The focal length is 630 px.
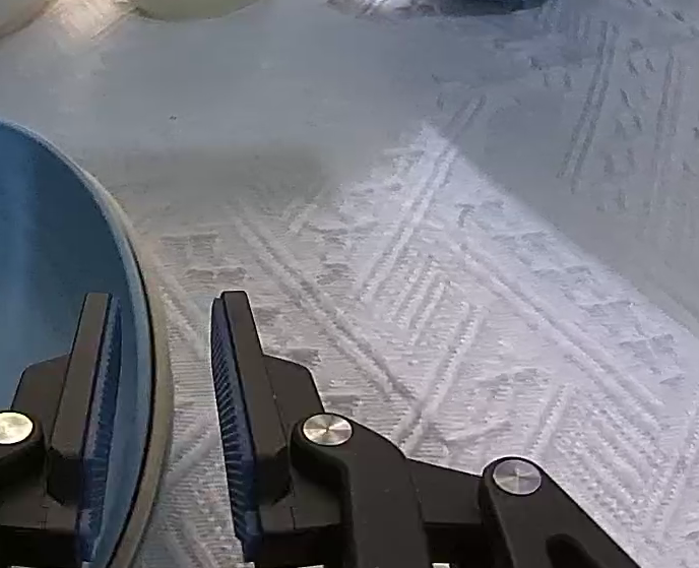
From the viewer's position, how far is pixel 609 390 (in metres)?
0.157

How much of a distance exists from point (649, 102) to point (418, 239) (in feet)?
0.357

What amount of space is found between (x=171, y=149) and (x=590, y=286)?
14.7 centimetres

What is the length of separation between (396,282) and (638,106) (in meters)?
0.116

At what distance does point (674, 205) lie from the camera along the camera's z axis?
0.185 m

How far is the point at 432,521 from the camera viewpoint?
79 mm

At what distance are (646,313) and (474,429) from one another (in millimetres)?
61

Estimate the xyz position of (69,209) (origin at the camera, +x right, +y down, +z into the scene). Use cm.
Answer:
(-7.3, -1.8, 15.2)

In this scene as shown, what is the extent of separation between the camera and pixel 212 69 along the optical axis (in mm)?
232

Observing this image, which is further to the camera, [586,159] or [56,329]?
[586,159]

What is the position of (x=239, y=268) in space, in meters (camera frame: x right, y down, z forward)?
(-0.032, -0.004, 0.182)

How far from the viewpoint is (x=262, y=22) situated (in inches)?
9.72

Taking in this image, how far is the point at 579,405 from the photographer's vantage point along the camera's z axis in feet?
0.510

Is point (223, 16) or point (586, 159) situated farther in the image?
point (223, 16)

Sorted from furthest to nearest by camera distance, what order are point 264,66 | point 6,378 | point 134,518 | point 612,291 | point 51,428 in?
point 264,66 → point 612,291 → point 6,378 → point 134,518 → point 51,428

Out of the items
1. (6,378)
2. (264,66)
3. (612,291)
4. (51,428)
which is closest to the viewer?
(51,428)

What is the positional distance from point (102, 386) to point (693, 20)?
0.270m

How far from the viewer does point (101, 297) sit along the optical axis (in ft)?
0.364

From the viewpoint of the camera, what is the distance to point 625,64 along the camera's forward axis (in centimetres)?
22.0

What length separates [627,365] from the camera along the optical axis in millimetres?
160

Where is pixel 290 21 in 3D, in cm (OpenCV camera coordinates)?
(-2.2, -11.0, 24.7)

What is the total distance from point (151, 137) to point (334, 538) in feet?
0.578

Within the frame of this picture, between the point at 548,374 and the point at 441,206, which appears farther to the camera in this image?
the point at 441,206
